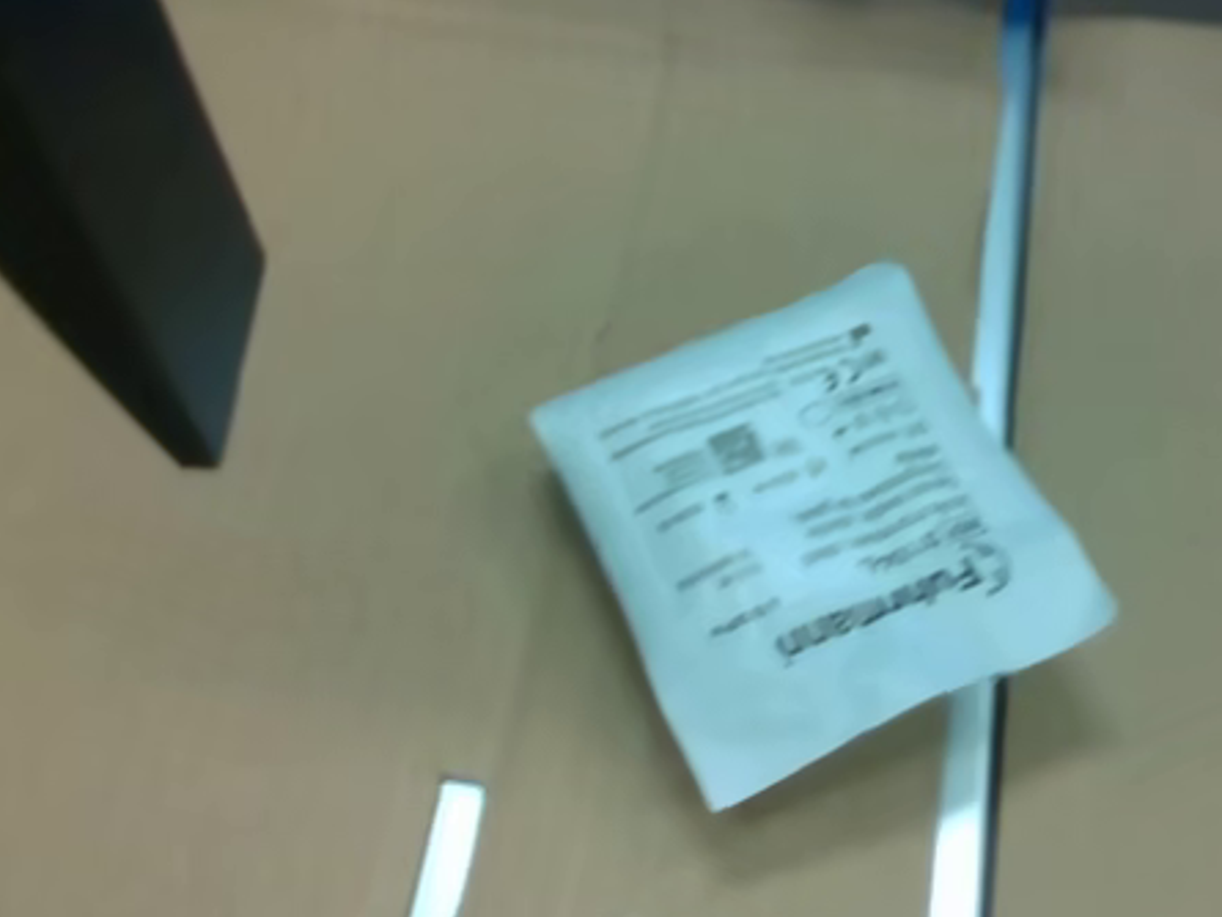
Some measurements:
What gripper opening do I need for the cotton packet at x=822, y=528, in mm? 70 mm.
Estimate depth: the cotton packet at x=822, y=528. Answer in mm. 281 mm.
